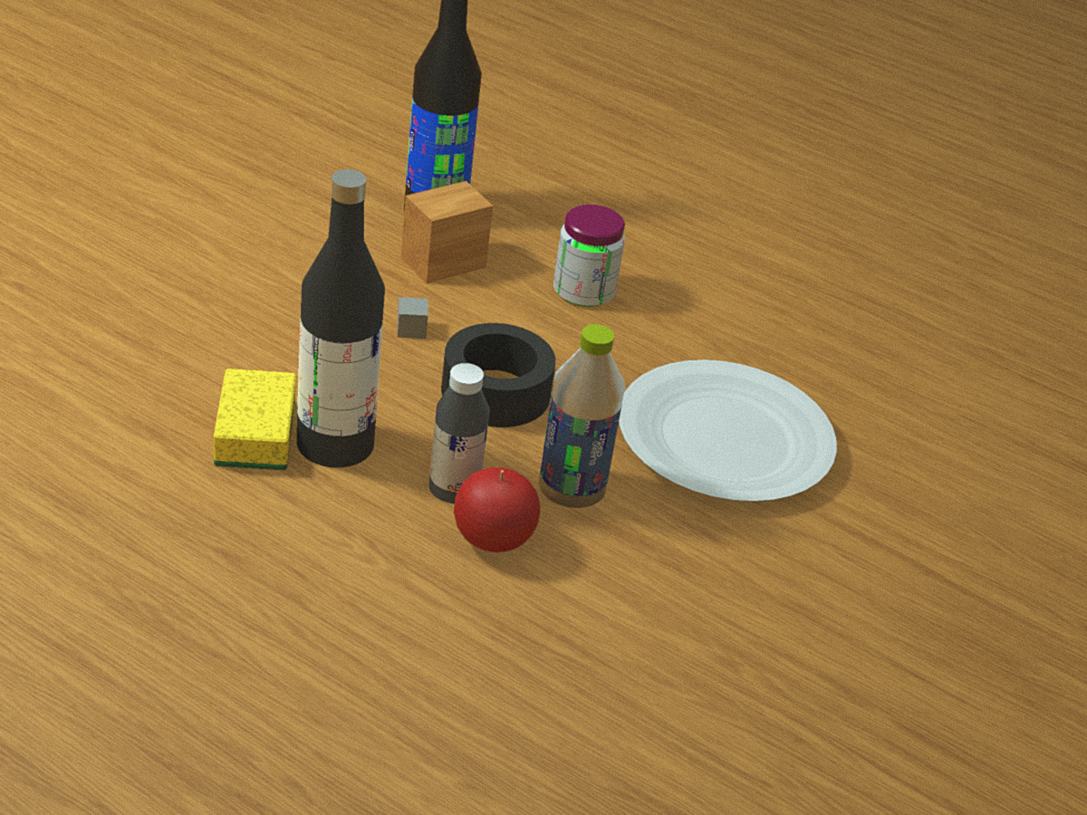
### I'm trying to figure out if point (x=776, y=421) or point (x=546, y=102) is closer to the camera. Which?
point (x=776, y=421)

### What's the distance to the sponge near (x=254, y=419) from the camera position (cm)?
159

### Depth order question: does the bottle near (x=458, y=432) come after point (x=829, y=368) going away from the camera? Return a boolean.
False

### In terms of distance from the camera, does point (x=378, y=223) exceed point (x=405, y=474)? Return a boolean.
True

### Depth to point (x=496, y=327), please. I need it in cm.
174

